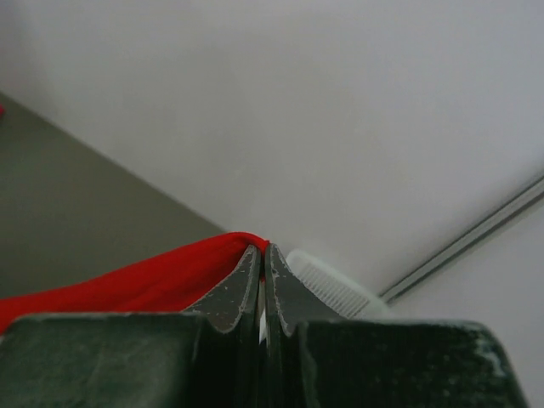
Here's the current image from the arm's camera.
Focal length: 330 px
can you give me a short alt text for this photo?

a dark gripper closed near a piece of red cloth, with a white slotted object behind it.

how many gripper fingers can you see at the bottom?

two

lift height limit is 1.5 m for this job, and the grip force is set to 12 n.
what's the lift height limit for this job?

1.5 m

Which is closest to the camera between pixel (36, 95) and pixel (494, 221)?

pixel (494, 221)

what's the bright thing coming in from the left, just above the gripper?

a piece of red fabric

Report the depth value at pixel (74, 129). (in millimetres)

767

